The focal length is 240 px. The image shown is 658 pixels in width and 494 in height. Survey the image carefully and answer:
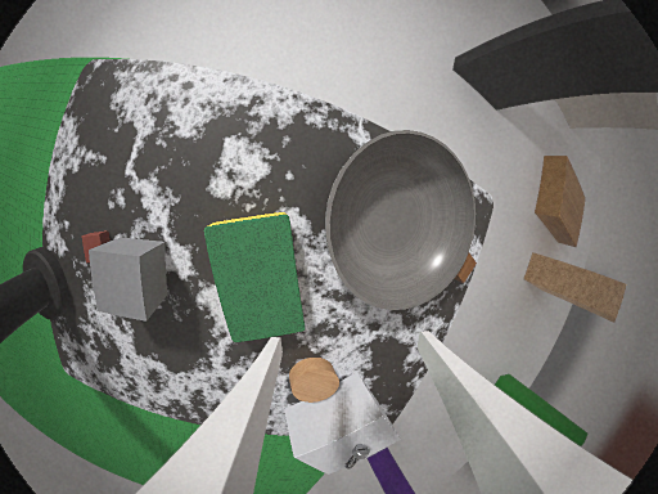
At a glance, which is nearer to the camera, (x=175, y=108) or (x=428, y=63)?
(x=175, y=108)

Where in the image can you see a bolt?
(357, 453)

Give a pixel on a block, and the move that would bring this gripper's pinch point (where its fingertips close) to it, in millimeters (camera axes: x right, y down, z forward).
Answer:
[94, 241], offset (-233, -50, 47)

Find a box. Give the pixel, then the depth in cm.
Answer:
[338,426], 21.4 cm

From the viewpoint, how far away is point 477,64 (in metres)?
0.804

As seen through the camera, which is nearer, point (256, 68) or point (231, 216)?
point (231, 216)

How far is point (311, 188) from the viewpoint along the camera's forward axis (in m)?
0.216

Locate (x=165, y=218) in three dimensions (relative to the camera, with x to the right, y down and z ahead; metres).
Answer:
(-0.151, -0.027, 0.183)

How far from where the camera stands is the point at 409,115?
0.943m

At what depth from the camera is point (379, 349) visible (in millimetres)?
282

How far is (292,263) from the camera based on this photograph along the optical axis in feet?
0.639

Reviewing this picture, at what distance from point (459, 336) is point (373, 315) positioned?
4.859 feet

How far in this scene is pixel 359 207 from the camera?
0.746 feet

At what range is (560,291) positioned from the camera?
1140 millimetres

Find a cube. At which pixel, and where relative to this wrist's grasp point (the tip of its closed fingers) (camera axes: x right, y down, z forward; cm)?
[129,277], offset (-16.3, -2.1, 3.5)

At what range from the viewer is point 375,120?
2.987ft

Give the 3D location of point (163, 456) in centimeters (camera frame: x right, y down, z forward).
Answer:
(-30.0, 38.0, 23.6)

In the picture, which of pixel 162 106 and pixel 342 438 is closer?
pixel 162 106

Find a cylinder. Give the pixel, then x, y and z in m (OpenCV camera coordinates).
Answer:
(314, 380), at (-0.017, 0.149, 0.238)

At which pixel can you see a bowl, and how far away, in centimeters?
[400, 220], 24.3 centimeters

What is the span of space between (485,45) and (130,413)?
5.672 feet

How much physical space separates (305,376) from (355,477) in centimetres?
260.3

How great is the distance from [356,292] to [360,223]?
0.070 m
